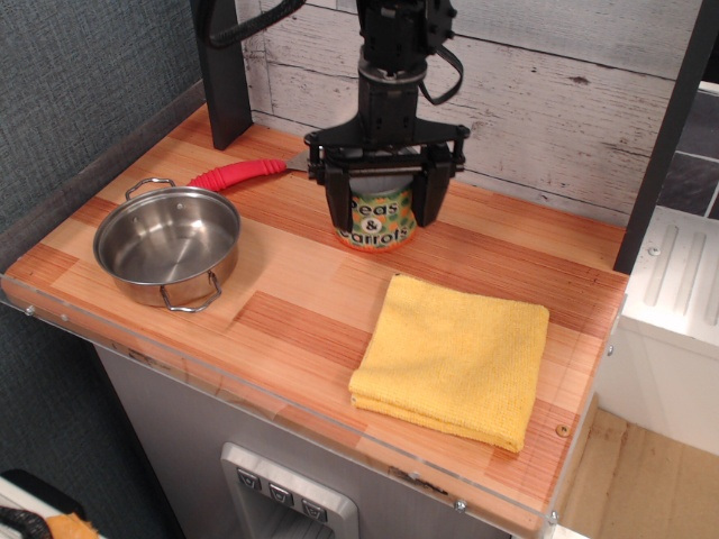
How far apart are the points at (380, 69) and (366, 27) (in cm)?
2.4
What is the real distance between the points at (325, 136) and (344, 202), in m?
0.044
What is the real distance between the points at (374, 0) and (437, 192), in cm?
12.4
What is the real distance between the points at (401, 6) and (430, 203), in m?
0.127
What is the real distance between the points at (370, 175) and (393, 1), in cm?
10.6
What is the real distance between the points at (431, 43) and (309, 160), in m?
0.105
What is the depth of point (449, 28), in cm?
39.2
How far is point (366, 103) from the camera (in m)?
0.406
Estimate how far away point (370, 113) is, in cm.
40.0
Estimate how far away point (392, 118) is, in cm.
40.2
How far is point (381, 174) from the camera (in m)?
0.434
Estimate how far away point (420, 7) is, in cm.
36.8
